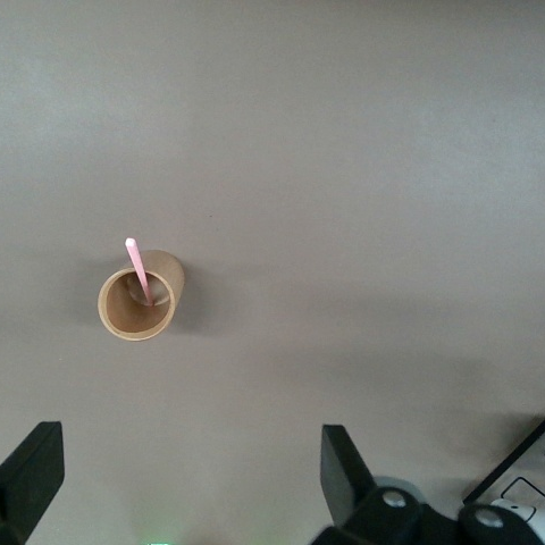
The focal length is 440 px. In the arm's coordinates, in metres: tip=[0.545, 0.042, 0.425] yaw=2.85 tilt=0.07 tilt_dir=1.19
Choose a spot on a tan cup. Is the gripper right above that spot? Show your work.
Tan cup: at (125, 315)
Spot straight below the gripper: (216, 261)
Gap right in the picture ≈ -0.106 m
Gap up in the picture ≈ -0.051 m
Picture right, in the arm's axes = (cos(yaw), sin(yaw)) = (cos(2.85), sin(2.85)) = (-0.958, 0.287)
Picture up, in the arm's axes = (-sin(yaw), cos(yaw)) = (-0.287, -0.958)
Move = gap right · picture right + gap up · picture up = -0.106 · (-0.958, 0.287) + (-0.051) · (-0.287, -0.958) = (0.116, 0.018) m
Target = tip + move = (0.545, 0.042) + (0.116, 0.018) = (0.661, 0.060) m
Length of the move = √(0.116² + 0.018²) = 0.117 m
Lined up (within 0.02 m)? 0.117 ≥ 0.02, so no
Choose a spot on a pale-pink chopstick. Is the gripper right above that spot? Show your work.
Pale-pink chopstick: at (130, 243)
Spot straight below the gripper: (216, 261)
Gap right in the picture ≈ -0.068 m
Gap up in the picture ≈ 0.047 m
Picture right, in the arm's axes = (cos(yaw), sin(yaw)) = (cos(2.85), sin(2.85)) = (-0.958, 0.287)
Picture up, in the arm's axes = (-sin(yaw), cos(yaw)) = (-0.287, -0.958)
Move = gap right · picture right + gap up · picture up = -0.068 · (-0.958, 0.287) + 0.047 · (-0.287, -0.958) = (0.052, -0.065) m
Target = tip + move = (0.545, 0.042) + (0.052, -0.065) = (0.597, -0.023) m
Length of the move = √(0.052² + (-0.065)²) = 0.083 m
Lined up (within 0.02 m)? 0.083 ≥ 0.02, so no
